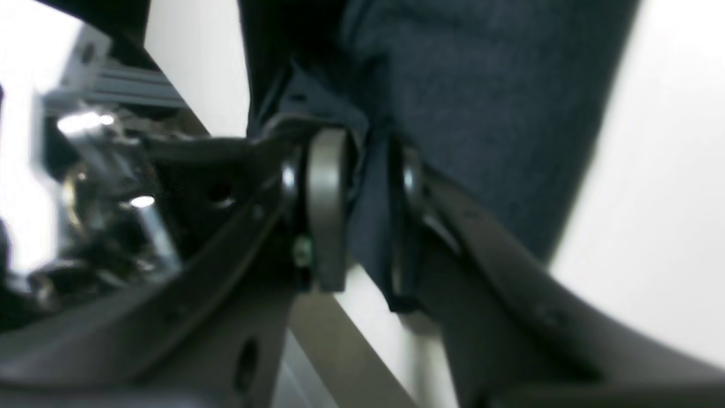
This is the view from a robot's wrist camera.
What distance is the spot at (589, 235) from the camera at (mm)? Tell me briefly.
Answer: The z-distance from the camera to the spot at (589, 235) is 172 millimeters.
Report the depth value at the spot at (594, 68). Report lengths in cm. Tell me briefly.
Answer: The spot at (594, 68) appears at a camera distance of 15.9 centimeters.
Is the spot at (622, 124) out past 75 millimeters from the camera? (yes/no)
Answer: Yes
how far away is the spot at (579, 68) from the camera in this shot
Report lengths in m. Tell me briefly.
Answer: Along the camera's viewing axis, the spot at (579, 68) is 0.161 meters out.
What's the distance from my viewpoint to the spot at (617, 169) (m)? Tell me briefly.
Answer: Looking through the camera, the spot at (617, 169) is about 0.163 meters away.
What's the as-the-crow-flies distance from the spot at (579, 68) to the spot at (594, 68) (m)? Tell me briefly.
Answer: Between the spot at (579, 68) and the spot at (594, 68), the distance is 0.006 meters.
